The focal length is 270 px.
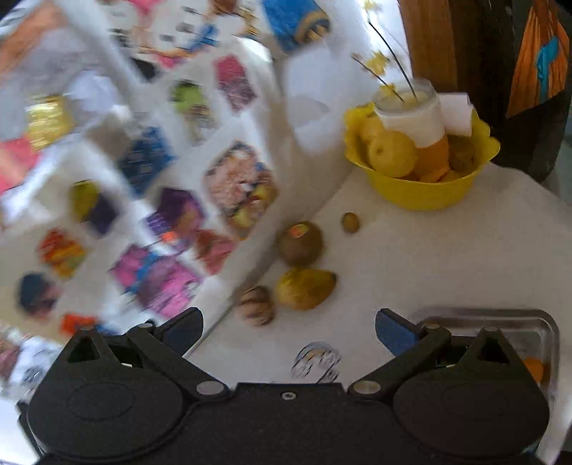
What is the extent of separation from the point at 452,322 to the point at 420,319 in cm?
3.8

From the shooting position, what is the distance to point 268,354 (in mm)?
313

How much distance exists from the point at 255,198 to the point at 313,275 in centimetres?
11.1

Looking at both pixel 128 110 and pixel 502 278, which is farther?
pixel 502 278

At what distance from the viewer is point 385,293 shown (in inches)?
11.97

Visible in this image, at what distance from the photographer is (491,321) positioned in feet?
0.730

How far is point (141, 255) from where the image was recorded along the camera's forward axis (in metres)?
0.232

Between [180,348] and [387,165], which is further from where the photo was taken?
[387,165]

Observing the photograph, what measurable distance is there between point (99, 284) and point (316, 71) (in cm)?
34.5

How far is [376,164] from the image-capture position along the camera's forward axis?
262 millimetres

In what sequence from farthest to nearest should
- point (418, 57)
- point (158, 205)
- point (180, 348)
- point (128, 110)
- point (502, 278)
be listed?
point (418, 57)
point (502, 278)
point (158, 205)
point (128, 110)
point (180, 348)

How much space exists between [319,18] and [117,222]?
0.326 meters

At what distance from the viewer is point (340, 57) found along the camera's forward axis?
0.288 metres

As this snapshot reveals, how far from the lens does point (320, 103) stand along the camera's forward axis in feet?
1.033

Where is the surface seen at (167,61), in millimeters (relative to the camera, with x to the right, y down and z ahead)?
(-104, -158, 170)

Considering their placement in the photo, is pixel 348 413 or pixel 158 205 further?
pixel 158 205

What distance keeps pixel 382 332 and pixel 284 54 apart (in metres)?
0.290

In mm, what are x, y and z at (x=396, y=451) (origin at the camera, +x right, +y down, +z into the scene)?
(19, 37, 35)

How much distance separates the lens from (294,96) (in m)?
0.284

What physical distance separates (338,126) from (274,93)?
0.130 meters

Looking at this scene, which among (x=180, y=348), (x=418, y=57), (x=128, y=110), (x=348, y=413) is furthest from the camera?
(x=418, y=57)

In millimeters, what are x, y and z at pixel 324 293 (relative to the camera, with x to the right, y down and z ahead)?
(40, 54, 304)

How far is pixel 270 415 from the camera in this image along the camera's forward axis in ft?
0.153
